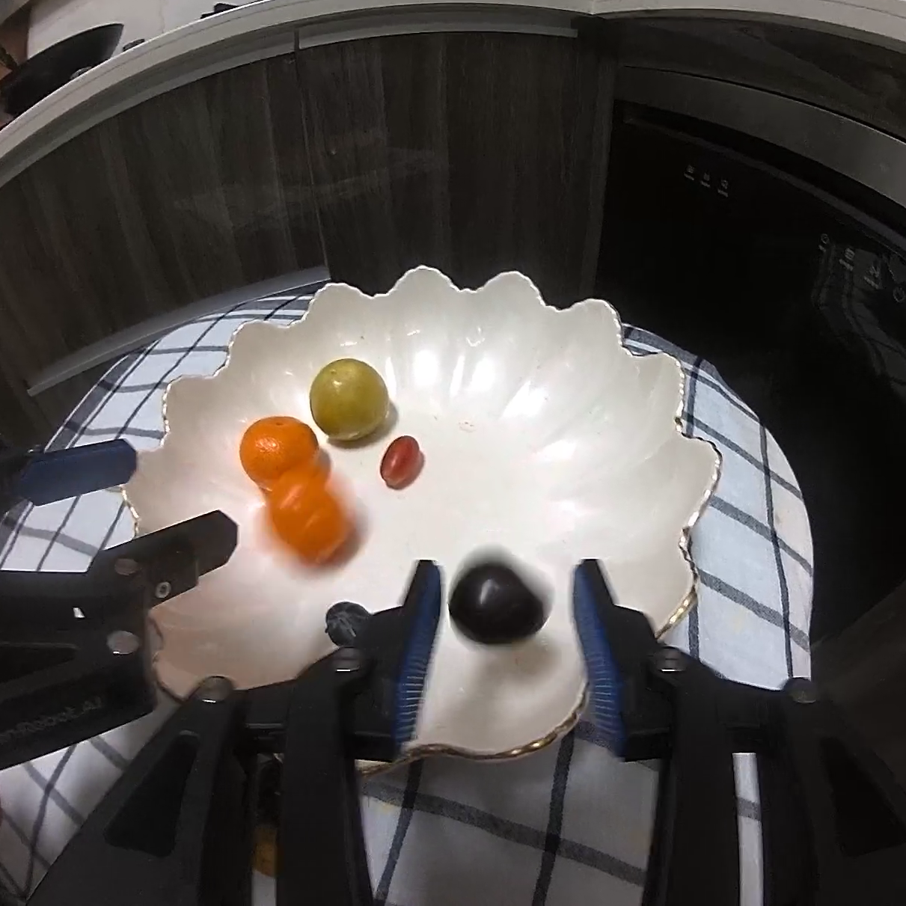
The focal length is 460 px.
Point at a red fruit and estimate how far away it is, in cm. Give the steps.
Position in the image: (401, 461)
Edges: (390, 487), (414, 438)
Apparent span = √((414 − 390)² + (487 − 438)²) = 55 px
Physical span ≈ 2.9 cm
Depth = focal length × physical span ÷ apparent span = 460 × 2.9 ÷ 55 = 24.3 cm
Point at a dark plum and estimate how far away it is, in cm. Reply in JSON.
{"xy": [498, 601], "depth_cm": 10.7}
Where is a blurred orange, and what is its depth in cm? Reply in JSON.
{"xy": [306, 514], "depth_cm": 19.3}
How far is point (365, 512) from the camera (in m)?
0.24
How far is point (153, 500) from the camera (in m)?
0.18
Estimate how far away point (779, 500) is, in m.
0.25
